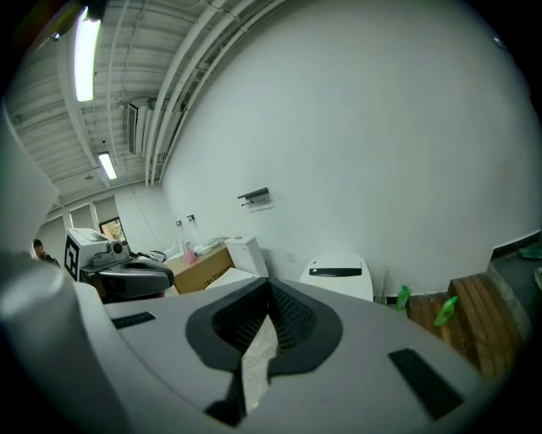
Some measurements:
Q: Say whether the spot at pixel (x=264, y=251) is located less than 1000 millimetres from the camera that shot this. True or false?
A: false
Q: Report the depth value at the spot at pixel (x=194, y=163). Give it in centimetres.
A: About 173.3 centimetres.
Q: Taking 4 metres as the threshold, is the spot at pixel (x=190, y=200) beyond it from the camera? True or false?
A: false
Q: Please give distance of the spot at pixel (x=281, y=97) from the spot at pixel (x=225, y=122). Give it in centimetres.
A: I'd say 67.2 centimetres.
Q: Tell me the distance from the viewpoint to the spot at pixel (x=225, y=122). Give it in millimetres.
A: Close to 1115 millimetres.
